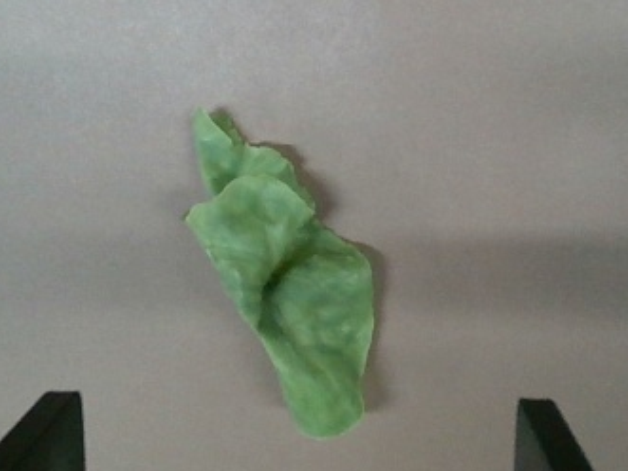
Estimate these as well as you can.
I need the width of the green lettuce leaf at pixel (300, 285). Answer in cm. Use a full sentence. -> Side to side, the width of the green lettuce leaf at pixel (300, 285) is about 5.3 cm.
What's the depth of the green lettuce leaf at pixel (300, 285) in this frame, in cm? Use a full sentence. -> Seen from the camera, the green lettuce leaf at pixel (300, 285) lies at a depth of 30.8 cm.
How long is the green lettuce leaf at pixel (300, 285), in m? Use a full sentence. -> A ruler laid along the green lettuce leaf at pixel (300, 285) would read about 0.139 m.
